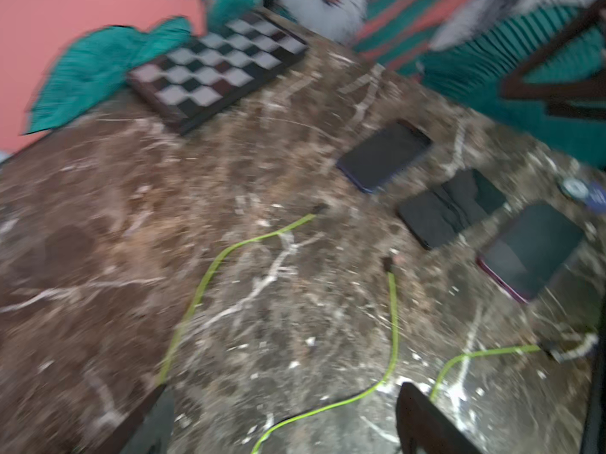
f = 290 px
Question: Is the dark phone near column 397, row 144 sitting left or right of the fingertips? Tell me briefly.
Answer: Right, as far as I can tell.

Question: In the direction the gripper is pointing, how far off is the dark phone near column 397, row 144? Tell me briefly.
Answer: Around 384 mm to go.

